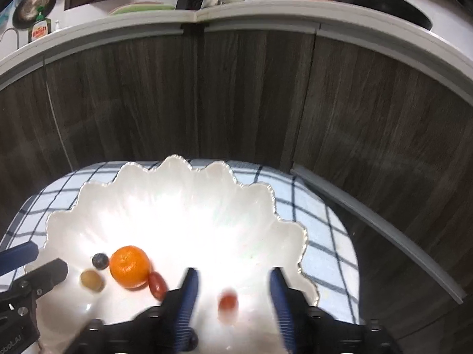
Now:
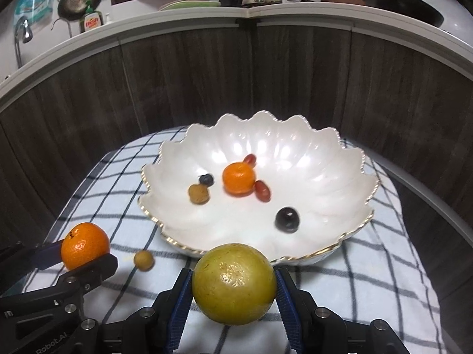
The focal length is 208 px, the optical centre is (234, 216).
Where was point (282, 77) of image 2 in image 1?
[228, 92]
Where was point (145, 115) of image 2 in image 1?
[73, 144]
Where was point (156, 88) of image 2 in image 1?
[83, 113]
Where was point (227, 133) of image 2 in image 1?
[129, 189]
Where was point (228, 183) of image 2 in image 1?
[115, 277]
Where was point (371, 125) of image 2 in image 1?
[332, 153]
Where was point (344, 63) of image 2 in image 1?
[302, 75]
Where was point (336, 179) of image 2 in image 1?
[263, 265]
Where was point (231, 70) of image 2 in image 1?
[170, 85]
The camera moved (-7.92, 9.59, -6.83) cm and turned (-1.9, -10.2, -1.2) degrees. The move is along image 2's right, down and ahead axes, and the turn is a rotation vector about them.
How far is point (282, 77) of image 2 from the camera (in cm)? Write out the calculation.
Match in image 1: (228, 92)
Lens distortion: too large to triangulate
Depth by eye: about 55.3 cm
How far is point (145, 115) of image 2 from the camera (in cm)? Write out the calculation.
Match in image 1: (73, 144)
Lens distortion: too large to triangulate
Depth by eye: about 53.5 cm
